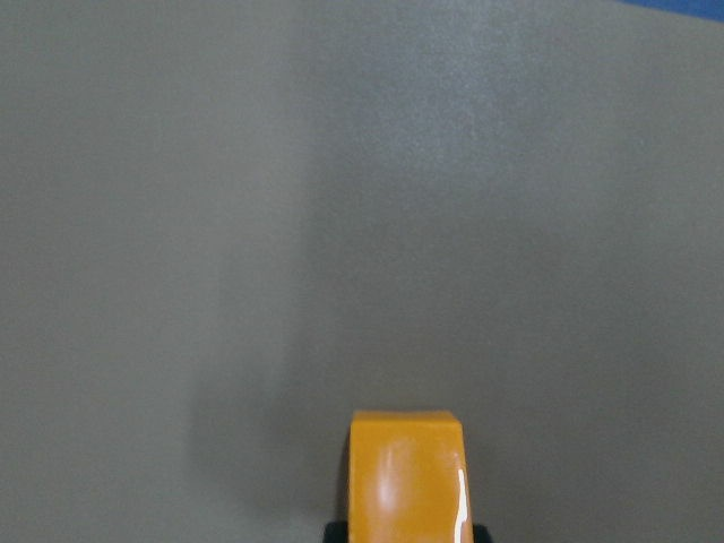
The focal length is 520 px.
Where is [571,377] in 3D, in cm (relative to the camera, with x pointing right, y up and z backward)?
(7.2, -3.7, -18.2)

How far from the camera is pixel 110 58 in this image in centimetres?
20.3

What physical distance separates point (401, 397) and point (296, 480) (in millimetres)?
46

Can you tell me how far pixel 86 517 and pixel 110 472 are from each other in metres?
0.017

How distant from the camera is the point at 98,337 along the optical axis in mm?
191

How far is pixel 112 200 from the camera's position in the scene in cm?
19.7

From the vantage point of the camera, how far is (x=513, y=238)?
0.189m

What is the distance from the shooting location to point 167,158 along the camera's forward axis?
198 millimetres

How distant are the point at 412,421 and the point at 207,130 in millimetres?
130

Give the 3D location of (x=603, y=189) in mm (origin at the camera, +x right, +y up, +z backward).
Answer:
(87, 29, -190)

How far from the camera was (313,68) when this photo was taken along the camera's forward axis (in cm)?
19.9

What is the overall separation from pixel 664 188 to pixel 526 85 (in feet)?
0.205

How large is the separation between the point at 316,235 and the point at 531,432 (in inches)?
4.02

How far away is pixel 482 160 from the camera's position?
0.192 m

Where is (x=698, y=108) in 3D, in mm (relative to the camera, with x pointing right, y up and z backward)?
(124, 60, -192)

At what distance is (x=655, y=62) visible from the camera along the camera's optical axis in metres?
0.195

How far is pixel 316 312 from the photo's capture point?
0.189 m

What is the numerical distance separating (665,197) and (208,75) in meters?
0.176
